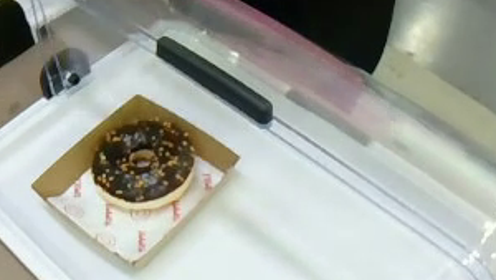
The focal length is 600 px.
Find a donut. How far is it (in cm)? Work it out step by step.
Pixel: (146, 158)
Endpoints: (93, 165), (194, 165)
Span in pixels = 194 - 93 = 101 px
Real span ≈ 9.2 cm
Distance = focal length * real span / span in pixels = 600 * 9.2 / 101 = 54.7 cm
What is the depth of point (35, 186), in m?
0.518
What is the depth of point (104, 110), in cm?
59.4
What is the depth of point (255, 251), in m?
0.512
